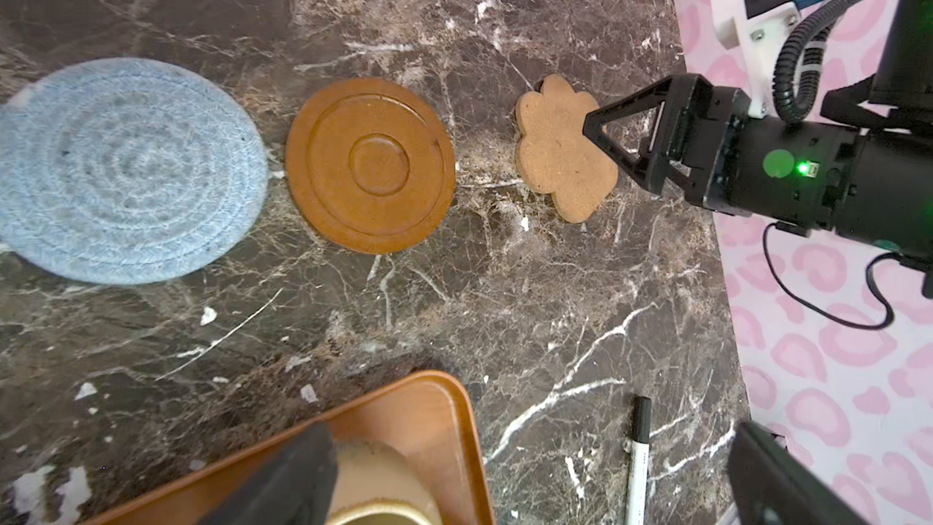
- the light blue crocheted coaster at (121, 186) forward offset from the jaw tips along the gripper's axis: 127 millimetres.
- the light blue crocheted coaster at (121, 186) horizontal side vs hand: Left.
